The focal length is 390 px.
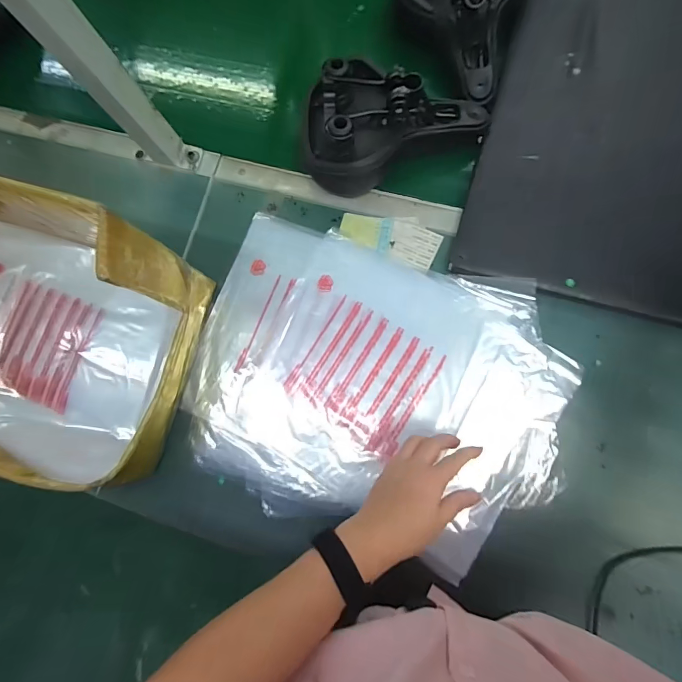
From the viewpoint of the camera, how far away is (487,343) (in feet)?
1.700

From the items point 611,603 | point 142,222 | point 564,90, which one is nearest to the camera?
point 611,603

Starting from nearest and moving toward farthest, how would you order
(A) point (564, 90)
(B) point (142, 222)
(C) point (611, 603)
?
(C) point (611, 603)
(A) point (564, 90)
(B) point (142, 222)

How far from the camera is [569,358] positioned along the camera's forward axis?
50.8cm

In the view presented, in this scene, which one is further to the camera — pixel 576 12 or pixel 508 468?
pixel 576 12

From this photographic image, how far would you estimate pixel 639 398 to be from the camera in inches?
19.13

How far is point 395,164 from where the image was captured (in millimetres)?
572

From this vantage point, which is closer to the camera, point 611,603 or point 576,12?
point 611,603

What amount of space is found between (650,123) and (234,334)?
63.6cm

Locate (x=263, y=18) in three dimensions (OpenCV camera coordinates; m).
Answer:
(-0.295, -1.223, 1.477)

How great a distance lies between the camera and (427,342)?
53.3 cm

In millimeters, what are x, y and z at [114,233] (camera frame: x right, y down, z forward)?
(-217, -103, 373)

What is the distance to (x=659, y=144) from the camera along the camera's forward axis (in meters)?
0.507

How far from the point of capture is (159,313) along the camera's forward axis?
57.6cm

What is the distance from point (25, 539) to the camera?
129.7cm

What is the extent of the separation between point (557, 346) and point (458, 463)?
0.759ft

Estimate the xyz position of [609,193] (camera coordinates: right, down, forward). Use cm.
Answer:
(35.3, -19.4, 51.1)

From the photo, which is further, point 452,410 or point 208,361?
point 208,361

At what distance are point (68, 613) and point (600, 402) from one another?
1.672m

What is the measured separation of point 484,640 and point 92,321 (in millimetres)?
612

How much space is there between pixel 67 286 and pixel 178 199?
0.232m

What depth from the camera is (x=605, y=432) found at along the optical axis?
0.493 metres

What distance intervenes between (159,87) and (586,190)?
674 mm
